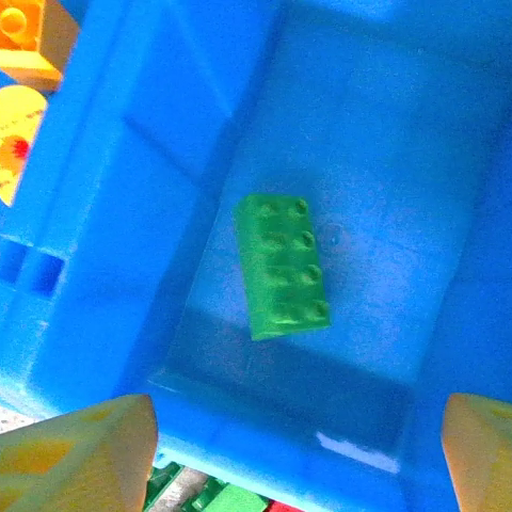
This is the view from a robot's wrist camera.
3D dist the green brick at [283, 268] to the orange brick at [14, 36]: 6.4 inches.
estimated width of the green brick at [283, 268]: 1.5 inches.
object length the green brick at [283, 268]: 2.6 inches.
